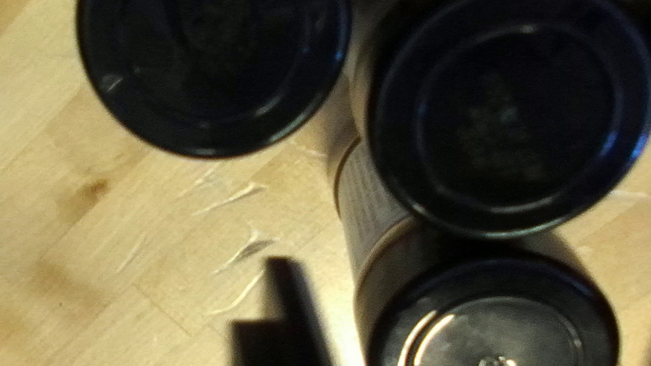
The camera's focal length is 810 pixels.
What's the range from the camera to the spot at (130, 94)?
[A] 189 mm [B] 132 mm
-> B
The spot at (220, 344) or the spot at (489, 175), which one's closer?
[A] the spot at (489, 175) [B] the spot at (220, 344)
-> A
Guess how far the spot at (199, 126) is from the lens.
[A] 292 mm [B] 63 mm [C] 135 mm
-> C
